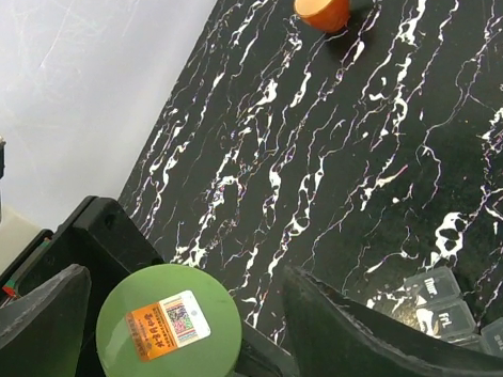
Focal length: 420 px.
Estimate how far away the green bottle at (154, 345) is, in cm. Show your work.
Physical size ≈ 4.9 cm
Endpoints: (97, 323), (232, 375)
Size in the image = sqrt((232 - 97)^2 + (375 - 323)^2) = 145 px
Distance = focal length * physical size / size in the image = 420 * 4.9 / 145 = 14.2 cm
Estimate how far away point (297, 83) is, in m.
0.567
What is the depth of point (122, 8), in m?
0.713
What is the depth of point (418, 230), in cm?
40.0
